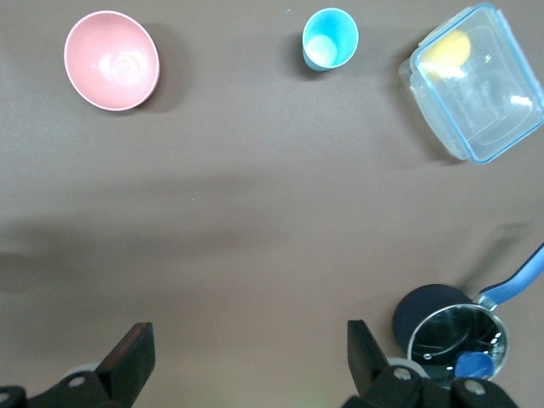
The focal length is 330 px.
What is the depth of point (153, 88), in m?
0.488
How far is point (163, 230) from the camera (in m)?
0.578
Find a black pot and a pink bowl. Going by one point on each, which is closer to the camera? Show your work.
Black pot: pixel (450, 336), depth ~ 59.3 cm
Pink bowl: pixel (111, 59), depth ~ 50.4 cm
Depths: 50.4 < 59.3
Answer: pink bowl
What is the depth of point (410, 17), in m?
0.515
